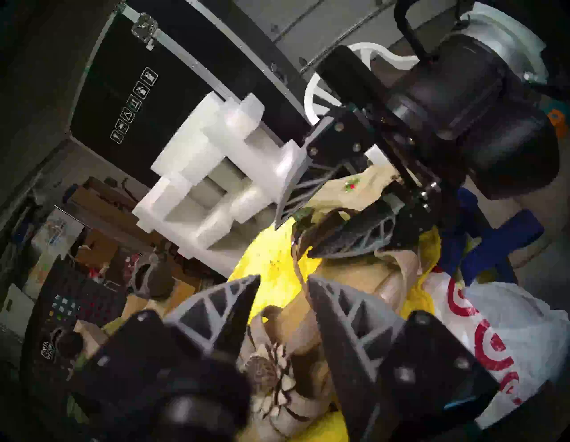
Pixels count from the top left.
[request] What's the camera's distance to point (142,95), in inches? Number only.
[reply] 36.2
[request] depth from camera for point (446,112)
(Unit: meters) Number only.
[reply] 0.092
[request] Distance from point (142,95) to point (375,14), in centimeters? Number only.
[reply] 253.8
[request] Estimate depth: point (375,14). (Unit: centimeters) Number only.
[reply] 190.9
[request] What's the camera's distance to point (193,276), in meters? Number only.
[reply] 1.834
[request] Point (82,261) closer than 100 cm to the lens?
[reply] no
